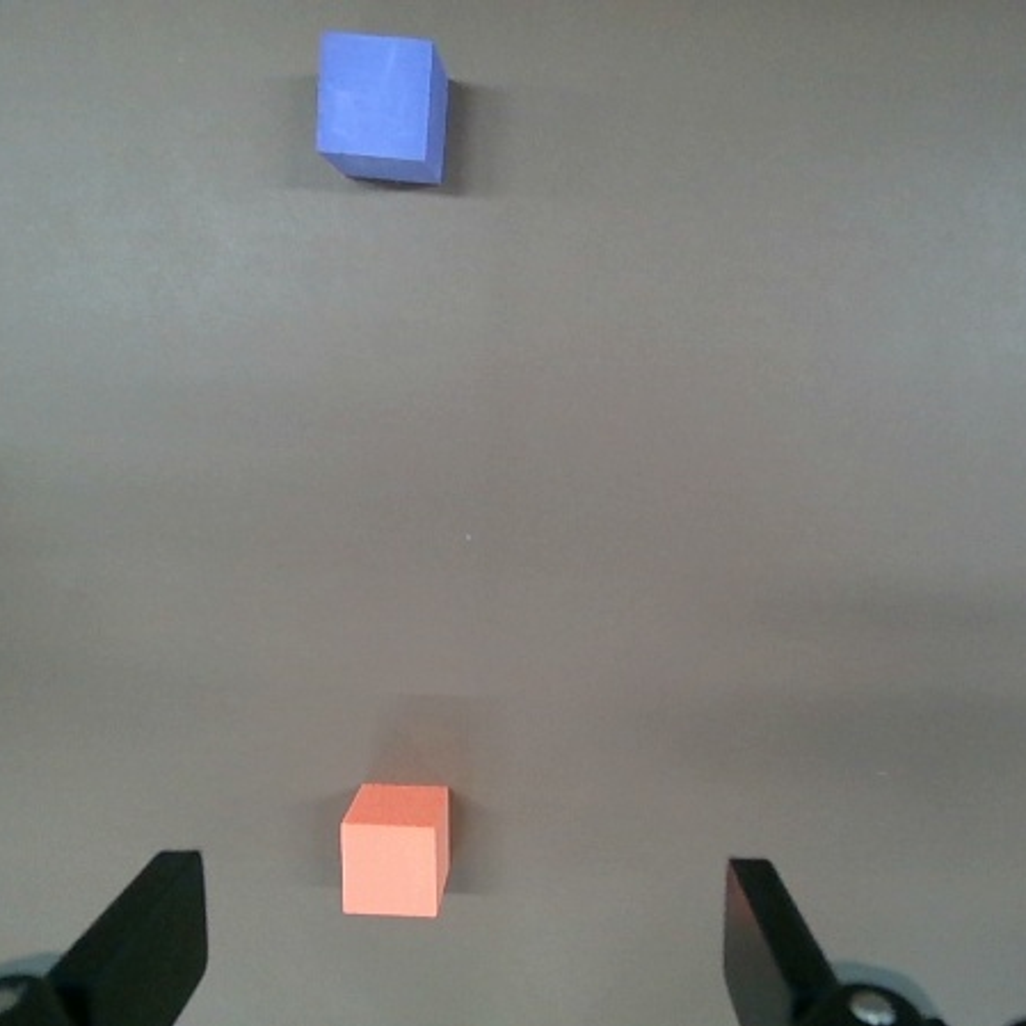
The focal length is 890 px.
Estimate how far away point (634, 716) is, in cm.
58.7
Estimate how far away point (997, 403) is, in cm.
53.9
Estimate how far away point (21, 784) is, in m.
0.611
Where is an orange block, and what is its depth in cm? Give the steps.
Location: (396, 823)
Edge pixels: (395, 787), (395, 915)
Size in pixels = 915 - 787 = 128 px
Physical size ≈ 8.0 cm
Distance from the camera = focal length × physical size / size in pixels = 890 × 8.0 / 128 = 55.6 cm
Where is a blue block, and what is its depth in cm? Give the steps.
Location: (380, 85)
Edge pixels: (319, 104), (444, 112)
Size in pixels = √((444 - 319)² + (112 - 104)²) = 125 px
Physical size ≈ 6.7 cm
Distance from the camera = focal length × physical size / size in pixels = 890 × 6.7 / 125 = 47.7 cm
